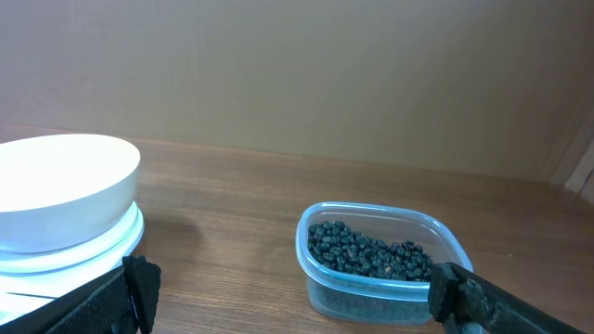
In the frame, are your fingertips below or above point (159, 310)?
above

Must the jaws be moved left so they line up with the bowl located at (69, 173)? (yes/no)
yes

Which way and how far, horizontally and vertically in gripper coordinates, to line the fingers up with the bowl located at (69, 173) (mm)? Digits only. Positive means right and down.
(-280, 89)

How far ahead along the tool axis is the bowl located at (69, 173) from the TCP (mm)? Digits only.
258

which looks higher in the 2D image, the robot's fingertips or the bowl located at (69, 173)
the bowl located at (69, 173)

